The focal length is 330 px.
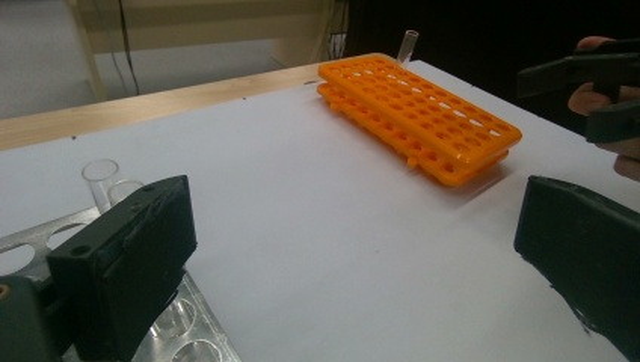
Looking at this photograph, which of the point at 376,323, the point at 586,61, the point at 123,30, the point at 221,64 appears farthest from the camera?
the point at 221,64

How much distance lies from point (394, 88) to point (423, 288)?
0.866 ft

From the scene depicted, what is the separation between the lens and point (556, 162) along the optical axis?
426 mm

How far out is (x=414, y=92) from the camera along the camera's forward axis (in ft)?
1.374

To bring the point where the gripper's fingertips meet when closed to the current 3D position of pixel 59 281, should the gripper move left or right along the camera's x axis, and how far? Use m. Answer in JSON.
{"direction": "left", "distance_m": 0.054}

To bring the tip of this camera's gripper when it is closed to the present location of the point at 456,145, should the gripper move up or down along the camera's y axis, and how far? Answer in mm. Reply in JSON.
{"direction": "up", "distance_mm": 39}

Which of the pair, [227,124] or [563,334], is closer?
[563,334]

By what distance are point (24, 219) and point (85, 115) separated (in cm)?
19.5

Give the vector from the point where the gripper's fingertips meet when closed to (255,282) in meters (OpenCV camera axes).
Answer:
(-0.057, 0.073, 0.128)

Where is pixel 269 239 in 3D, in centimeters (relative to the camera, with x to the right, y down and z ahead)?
(-4.2, 4.8, 27.2)

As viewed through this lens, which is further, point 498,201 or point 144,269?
point 498,201

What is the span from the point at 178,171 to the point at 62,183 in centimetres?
9.6

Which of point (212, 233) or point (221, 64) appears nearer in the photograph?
point (212, 233)

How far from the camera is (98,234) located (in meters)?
0.061

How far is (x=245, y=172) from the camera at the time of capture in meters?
0.332

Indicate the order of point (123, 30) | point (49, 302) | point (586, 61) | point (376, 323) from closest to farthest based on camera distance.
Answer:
point (49, 302)
point (376, 323)
point (586, 61)
point (123, 30)

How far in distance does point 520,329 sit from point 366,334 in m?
0.117

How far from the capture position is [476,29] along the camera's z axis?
1126mm

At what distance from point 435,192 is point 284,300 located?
0.661 feet

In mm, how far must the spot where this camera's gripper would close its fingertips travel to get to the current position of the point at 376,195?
225

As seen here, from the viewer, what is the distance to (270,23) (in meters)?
1.626

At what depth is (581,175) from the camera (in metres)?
0.408

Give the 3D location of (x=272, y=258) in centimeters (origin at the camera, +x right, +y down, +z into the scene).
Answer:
(-3.7, 6.1, 25.8)

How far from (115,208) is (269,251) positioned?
197mm

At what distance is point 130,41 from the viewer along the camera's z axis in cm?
131.1

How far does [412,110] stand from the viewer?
0.378 m

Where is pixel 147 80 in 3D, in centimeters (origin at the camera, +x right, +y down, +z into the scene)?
(-95.8, -55.8, 180.7)
